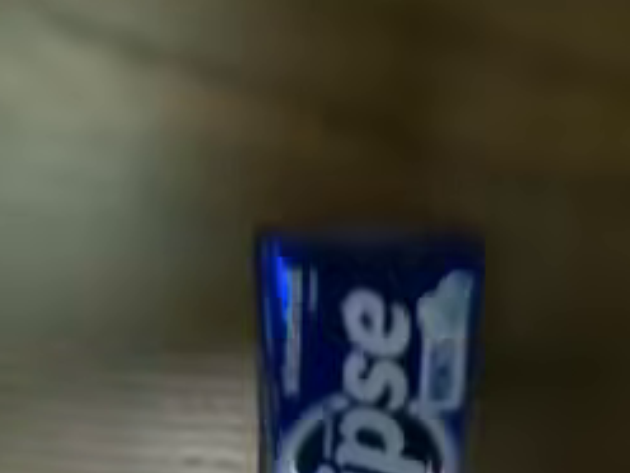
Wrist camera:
Please report the distance between the lens and the blue gum pack at pixel column 364, row 441. Tell me briefly.
Around 14.1 centimeters.
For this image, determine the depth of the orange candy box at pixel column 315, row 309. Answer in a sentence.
There isn't an orange candy box in this view.
Distance of the surface at column 321, row 16 from camera < 35 centimeters? (yes/no)
Yes.
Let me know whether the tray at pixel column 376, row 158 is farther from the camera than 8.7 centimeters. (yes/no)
I can't find the tray in this picture.
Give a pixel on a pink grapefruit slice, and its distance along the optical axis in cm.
This photo doesn't show any pink grapefruit slice.
